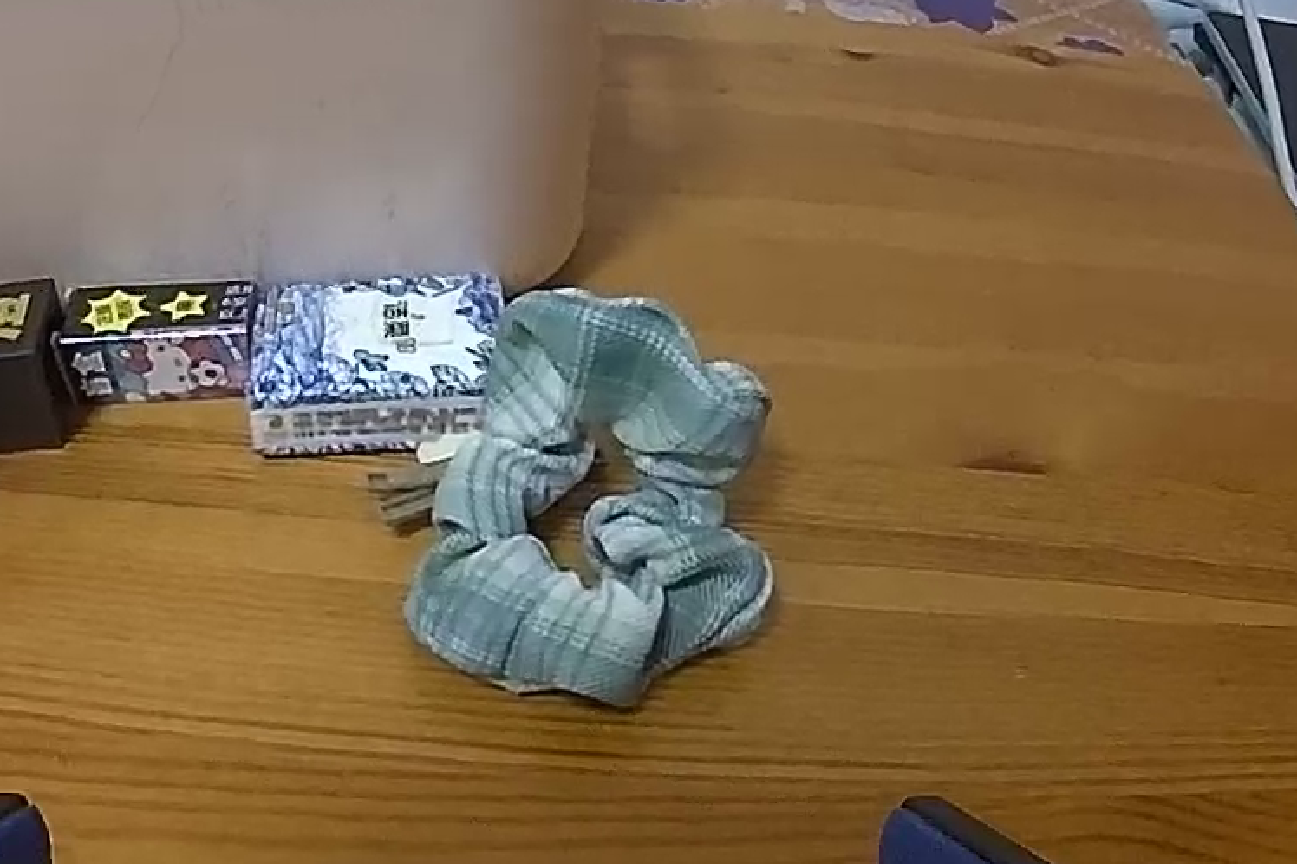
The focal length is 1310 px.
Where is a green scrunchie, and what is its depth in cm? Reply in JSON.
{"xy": [581, 366], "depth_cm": 27.2}
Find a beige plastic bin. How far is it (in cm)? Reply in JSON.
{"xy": [226, 14], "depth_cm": 27.8}
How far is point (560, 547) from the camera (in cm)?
29.9
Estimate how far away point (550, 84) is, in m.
0.308
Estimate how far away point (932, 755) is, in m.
0.257
